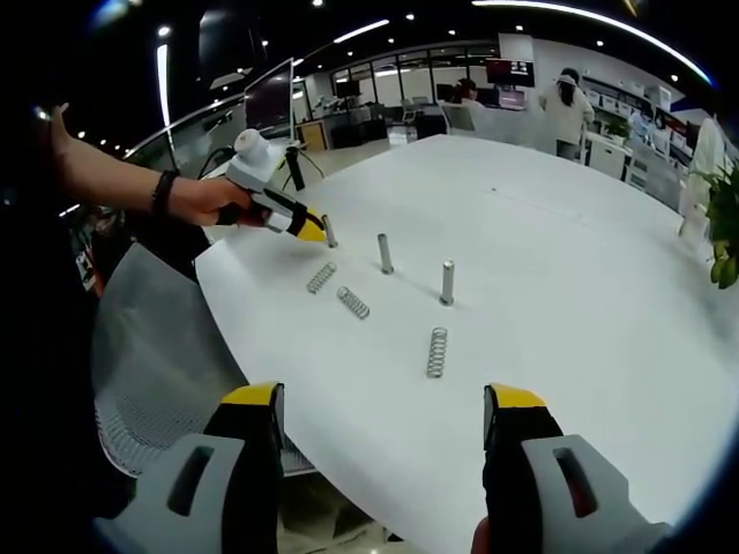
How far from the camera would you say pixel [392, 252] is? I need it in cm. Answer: 36.9 centimeters
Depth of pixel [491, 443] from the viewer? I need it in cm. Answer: 7.3 centimeters
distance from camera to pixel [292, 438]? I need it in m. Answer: 0.187 meters
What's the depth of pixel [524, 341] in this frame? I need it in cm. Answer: 22.4 centimeters
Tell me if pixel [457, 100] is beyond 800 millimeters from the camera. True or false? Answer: True
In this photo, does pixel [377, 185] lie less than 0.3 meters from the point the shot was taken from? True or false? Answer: False
